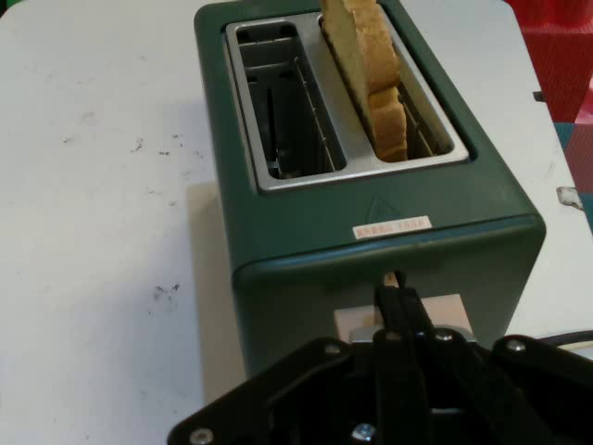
Point [107, 233] is at a depth of 44.3 cm.
The dark green two-slot toaster seen at [371, 232] is at a depth of 21.8 cm.
Point [480, 75] is at a depth of 55.9 cm.
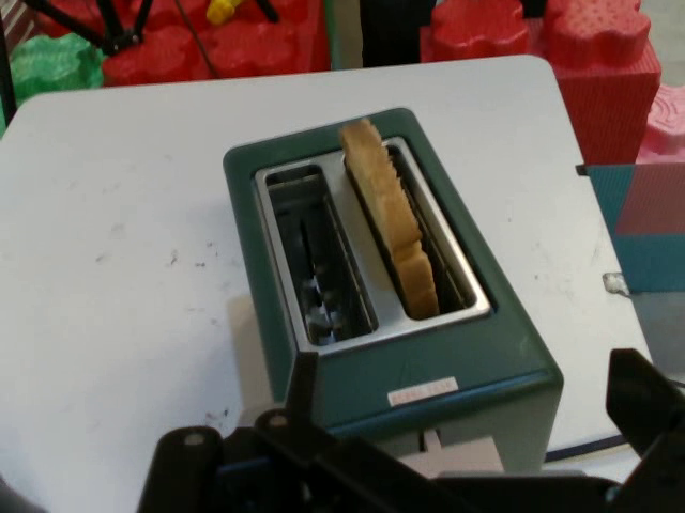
Point [329, 48] is at a depth of 115.7 cm.
Point [579, 125] is at a depth of 90.5 cm.
The toaster seen at [321, 213] is at a depth of 41.7 cm.
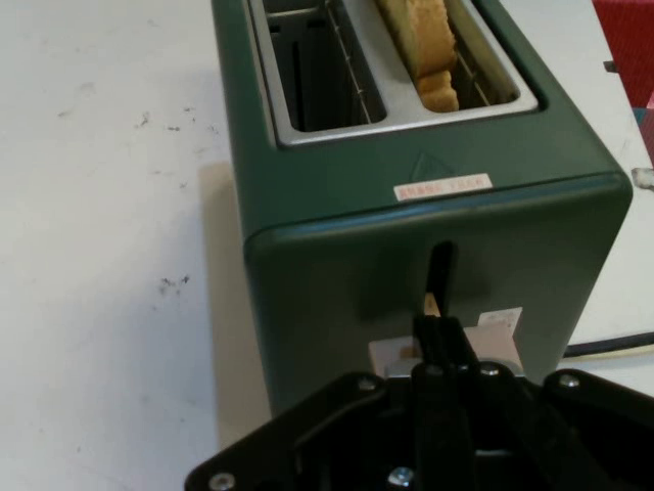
The toaster seen at [337, 247] is at a depth of 19.1 cm.
The toast seen at [424, 46] is at a depth of 22.5 cm.
Point [586, 354] is at a depth of 33.4 cm.
